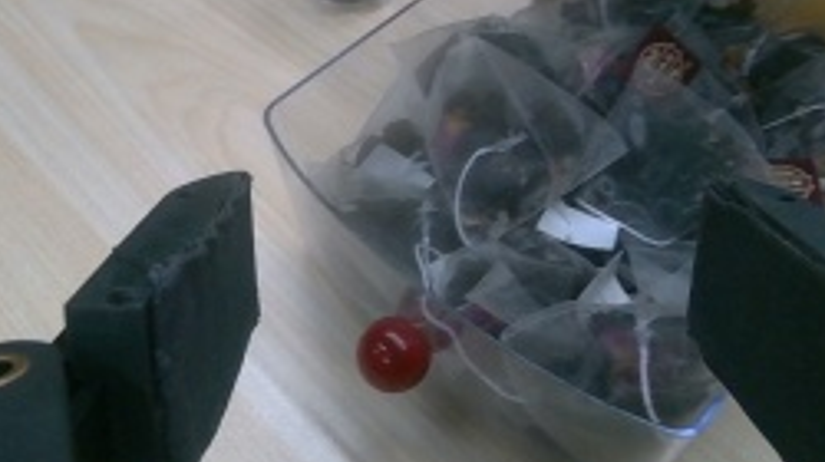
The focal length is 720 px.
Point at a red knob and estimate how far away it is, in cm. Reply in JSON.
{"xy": [394, 354], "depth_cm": 16.3}
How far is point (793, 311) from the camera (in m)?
0.078
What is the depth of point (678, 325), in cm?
15.1
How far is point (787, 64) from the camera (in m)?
0.213
